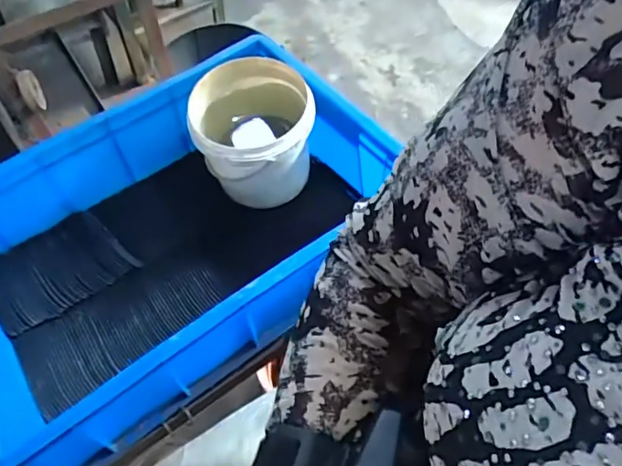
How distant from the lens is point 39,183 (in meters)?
0.649

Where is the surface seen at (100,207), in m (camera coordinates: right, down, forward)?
(-0.306, -0.037, 0.723)

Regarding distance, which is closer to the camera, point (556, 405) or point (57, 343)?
point (556, 405)

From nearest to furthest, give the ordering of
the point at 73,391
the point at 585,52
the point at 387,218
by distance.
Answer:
the point at 585,52 → the point at 387,218 → the point at 73,391

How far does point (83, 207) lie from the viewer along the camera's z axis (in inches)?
28.00

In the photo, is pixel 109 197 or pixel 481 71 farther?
pixel 109 197

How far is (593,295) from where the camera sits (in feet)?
0.570

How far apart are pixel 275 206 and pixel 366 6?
1.816 meters

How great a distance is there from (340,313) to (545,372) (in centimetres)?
13.0

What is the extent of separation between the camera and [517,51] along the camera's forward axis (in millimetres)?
200

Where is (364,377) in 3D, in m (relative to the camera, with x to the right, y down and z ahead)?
(0.029, 0.078, 0.280)

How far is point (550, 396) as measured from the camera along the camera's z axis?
16.9cm

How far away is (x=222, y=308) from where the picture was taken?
0.502m

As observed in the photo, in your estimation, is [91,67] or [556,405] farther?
[91,67]

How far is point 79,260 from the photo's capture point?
0.681m

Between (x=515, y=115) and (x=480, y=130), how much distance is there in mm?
15

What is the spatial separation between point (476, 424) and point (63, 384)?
1.804 ft

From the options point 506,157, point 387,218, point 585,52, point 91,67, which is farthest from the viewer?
point 91,67

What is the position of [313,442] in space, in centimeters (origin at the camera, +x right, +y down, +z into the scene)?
(0.1, 10.8, 26.8)

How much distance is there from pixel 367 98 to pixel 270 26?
1.772 feet

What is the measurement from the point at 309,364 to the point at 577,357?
5.92 inches

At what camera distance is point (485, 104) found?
0.207 metres

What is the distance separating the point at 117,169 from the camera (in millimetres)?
715
